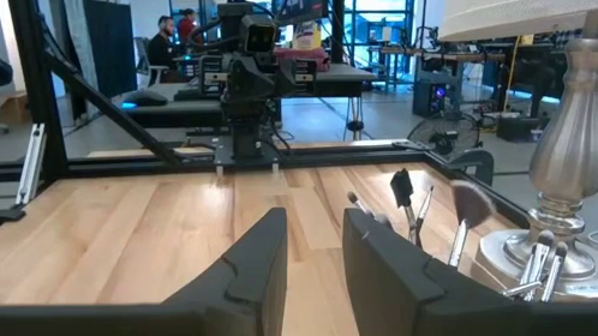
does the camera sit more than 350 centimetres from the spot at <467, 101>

yes

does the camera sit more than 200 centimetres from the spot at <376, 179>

no

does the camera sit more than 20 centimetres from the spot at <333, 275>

yes

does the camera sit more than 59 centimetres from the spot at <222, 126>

yes

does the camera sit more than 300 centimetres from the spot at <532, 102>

yes

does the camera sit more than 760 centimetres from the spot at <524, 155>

no

